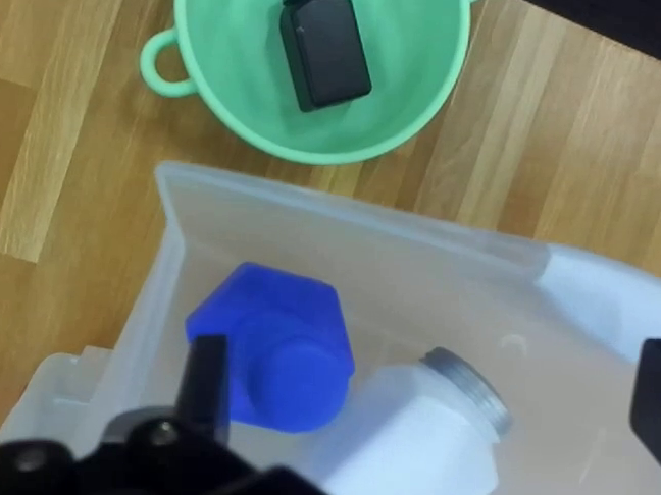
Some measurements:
### The black bottle at x=326, y=49 or the white bottle at x=404, y=456: which one is nearer the camera?
The white bottle

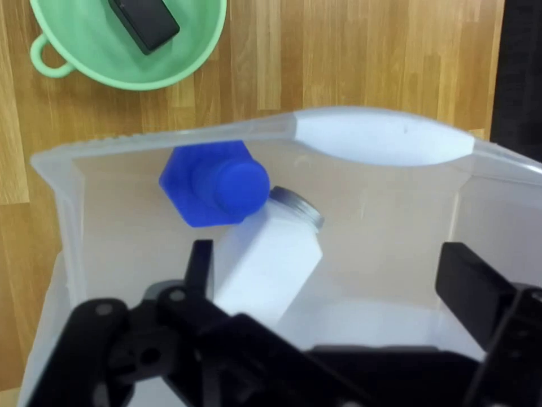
### The seasoning bottle at x=268, y=260 or the knob at x=234, y=186: which one is nearer the camera?
The knob

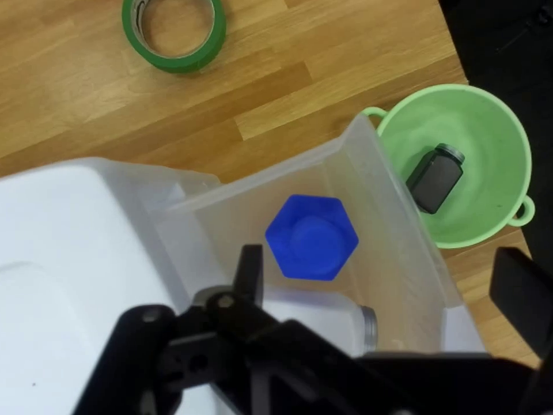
### The white seasoning bottle at x=317, y=313 or the bowl at x=491, y=172: which one is nearer the camera?
The white seasoning bottle

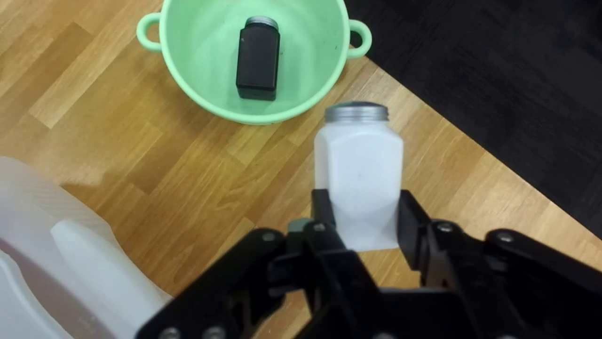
### Point x=513, y=92 or the black jar at x=258, y=59: which one is nearer the camera?
The black jar at x=258, y=59

